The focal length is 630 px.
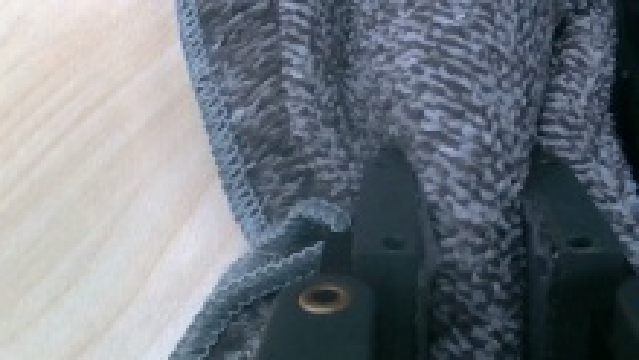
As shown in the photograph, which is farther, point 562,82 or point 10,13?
point 10,13

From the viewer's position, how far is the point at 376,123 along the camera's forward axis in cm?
9.1

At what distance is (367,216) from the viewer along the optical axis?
0.076 metres

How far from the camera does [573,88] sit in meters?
0.090

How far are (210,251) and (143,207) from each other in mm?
18

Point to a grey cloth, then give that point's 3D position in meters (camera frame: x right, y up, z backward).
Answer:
(425,1), at (0.014, 0.024, -0.083)

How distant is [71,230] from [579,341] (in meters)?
0.105

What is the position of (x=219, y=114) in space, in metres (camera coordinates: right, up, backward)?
(-0.017, 0.011, -0.112)

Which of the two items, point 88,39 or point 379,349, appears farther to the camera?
point 88,39

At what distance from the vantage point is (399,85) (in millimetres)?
84

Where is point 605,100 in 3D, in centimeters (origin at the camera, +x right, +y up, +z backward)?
(4.6, 1.3, -9.5)

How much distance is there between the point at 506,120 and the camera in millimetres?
78

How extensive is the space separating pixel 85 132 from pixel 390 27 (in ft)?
0.274

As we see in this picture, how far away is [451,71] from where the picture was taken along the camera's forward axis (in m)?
0.080

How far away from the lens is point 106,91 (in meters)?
0.147

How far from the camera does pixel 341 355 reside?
2.36 inches

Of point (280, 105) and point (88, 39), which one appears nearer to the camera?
point (280, 105)

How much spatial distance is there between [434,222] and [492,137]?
0.013 meters
